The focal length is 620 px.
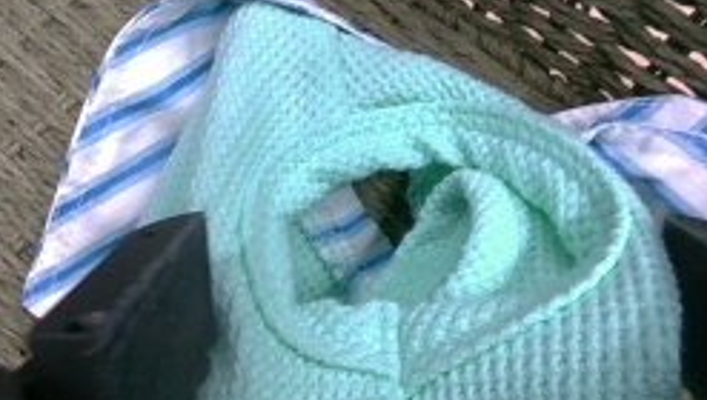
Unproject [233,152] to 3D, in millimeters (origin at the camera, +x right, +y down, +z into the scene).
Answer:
(-21, -8, 113)

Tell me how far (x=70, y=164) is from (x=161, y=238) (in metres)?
0.077

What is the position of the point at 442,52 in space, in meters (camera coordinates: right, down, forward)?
(0.027, -0.044, 0.185)

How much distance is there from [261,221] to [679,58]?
0.101 meters

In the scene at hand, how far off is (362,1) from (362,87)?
0.075 m

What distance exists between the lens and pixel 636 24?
5.42 inches

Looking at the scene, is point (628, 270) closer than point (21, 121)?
Yes

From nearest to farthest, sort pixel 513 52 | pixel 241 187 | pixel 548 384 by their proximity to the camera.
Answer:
pixel 548 384 → pixel 241 187 → pixel 513 52

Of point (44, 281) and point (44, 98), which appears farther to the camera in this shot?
point (44, 98)

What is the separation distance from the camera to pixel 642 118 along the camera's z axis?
0.129 meters

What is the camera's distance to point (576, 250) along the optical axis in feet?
0.297

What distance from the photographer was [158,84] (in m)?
0.151

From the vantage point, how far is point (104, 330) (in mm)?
67

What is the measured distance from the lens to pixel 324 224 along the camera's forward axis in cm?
15.8

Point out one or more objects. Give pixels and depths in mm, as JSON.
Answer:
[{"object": "mint-green waffle cloth", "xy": [516, 370], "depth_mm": 81}, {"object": "blue-and-white striped cloth", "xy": [127, 107], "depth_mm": 150}]

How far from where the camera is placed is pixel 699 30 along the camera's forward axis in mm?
126

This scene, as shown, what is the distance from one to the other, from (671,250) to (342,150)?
6.1 centimetres

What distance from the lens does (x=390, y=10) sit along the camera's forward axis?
191mm
